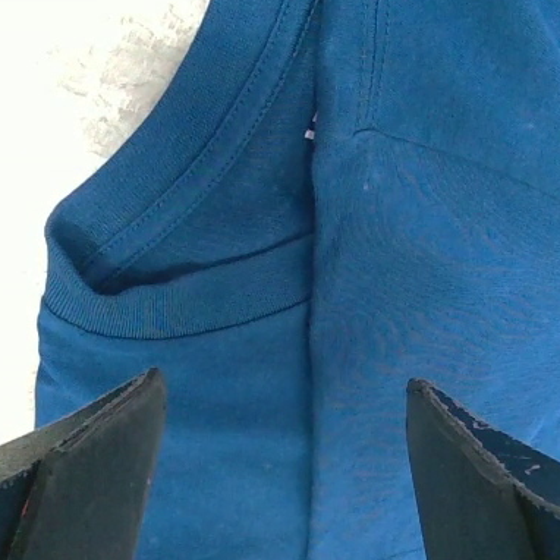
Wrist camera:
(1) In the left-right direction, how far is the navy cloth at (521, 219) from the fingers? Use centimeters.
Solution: right 8
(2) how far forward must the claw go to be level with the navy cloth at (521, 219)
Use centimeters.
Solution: 7
